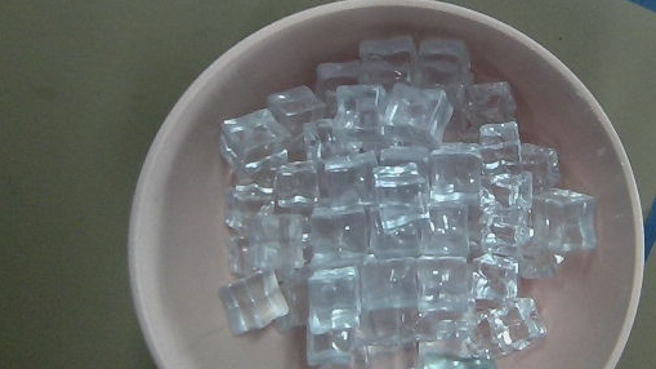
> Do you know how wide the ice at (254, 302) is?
0.026 m
